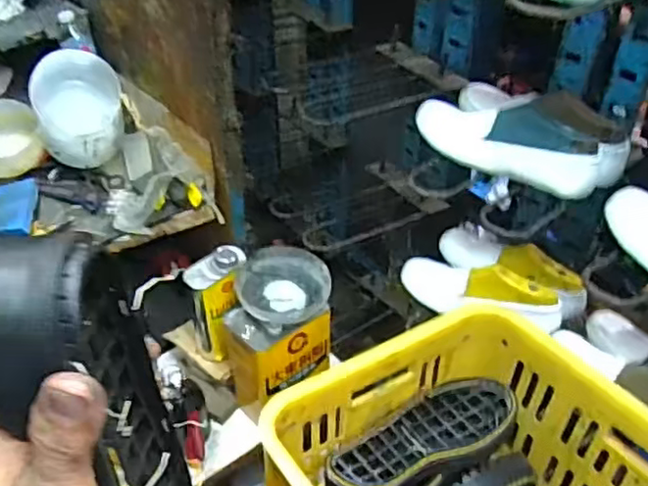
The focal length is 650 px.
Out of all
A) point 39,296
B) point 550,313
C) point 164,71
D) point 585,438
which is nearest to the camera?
point 39,296

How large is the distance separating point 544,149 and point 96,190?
762mm

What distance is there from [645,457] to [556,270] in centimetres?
41.6

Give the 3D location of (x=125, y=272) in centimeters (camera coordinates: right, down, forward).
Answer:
(-44.3, 7.1, 142.8)

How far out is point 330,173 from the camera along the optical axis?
1.599m

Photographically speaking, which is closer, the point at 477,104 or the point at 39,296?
the point at 39,296

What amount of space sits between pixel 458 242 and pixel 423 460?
499 millimetres

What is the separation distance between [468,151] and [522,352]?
0.291 meters

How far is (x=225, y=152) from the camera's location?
3.815 feet

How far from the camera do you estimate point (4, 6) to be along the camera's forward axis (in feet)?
4.413

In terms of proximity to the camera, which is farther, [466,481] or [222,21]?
[222,21]

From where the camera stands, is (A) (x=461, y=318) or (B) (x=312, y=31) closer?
(A) (x=461, y=318)

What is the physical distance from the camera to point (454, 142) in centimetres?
94.0

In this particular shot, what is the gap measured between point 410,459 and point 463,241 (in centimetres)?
49.7

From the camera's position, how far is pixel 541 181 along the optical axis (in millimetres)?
869

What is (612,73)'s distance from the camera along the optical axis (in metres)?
0.984

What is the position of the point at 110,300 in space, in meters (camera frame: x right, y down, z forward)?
(-0.106, 0.029, 0.314)

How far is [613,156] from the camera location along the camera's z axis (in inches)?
34.39

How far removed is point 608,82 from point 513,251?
279mm

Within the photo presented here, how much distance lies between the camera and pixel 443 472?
0.747 meters

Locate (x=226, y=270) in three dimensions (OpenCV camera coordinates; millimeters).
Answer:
(-163, 50, 1076)

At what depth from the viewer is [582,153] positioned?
2.808ft

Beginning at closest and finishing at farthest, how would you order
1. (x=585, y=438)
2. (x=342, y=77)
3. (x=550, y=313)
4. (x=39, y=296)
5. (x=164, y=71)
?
(x=39, y=296), (x=585, y=438), (x=550, y=313), (x=164, y=71), (x=342, y=77)
